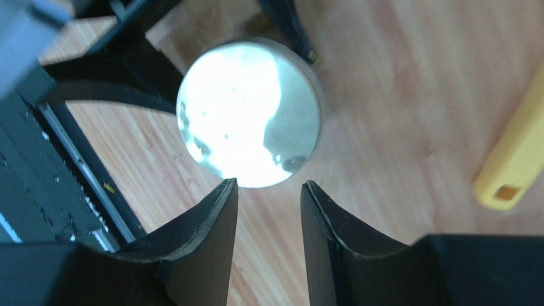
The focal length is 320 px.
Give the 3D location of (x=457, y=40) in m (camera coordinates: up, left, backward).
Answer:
(0.071, -0.116, -0.197)

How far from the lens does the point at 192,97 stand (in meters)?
0.175

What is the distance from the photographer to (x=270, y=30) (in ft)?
0.718

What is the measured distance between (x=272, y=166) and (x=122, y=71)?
0.098 meters

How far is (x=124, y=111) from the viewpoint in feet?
0.881

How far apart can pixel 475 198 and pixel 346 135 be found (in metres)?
0.103

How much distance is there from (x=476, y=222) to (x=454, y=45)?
0.129 m

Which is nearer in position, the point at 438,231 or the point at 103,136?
the point at 438,231

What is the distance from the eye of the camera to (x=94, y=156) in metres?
0.314

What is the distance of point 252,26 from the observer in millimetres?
221

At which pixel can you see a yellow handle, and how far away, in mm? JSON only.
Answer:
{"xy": [541, 121], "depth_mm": 172}

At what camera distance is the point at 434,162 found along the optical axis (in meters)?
0.226

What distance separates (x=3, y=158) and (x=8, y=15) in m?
0.320

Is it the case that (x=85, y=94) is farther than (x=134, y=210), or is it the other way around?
(x=134, y=210)

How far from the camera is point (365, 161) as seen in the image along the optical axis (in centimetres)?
23.7

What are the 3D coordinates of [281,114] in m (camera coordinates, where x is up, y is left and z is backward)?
(0.020, -0.005, -0.167)

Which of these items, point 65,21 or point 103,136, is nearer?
point 65,21

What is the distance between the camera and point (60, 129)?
30.9cm
